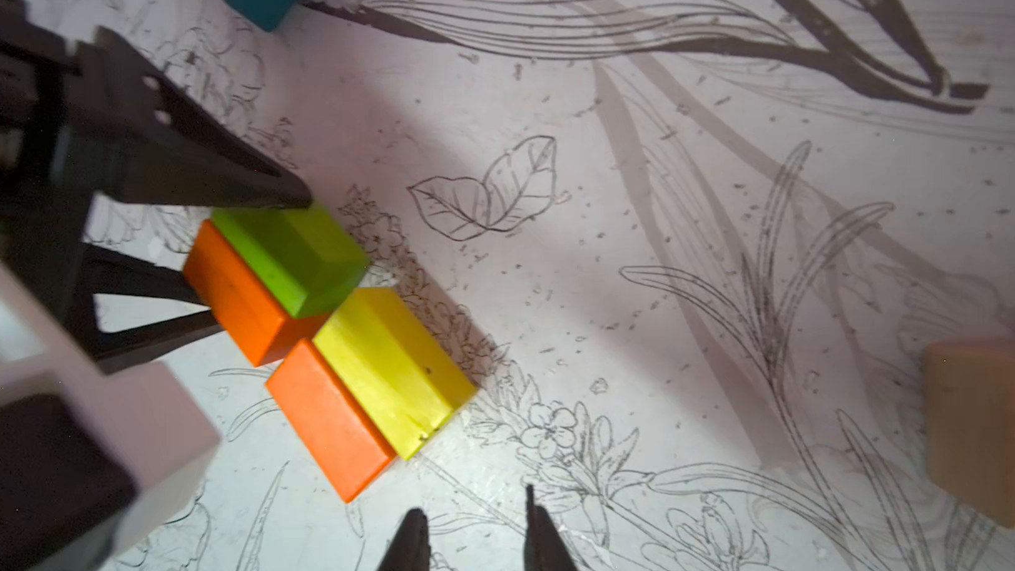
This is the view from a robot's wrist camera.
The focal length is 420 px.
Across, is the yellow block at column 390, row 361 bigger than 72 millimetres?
No.
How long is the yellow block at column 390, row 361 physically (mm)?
59
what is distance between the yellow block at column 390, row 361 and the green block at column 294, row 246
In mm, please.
59
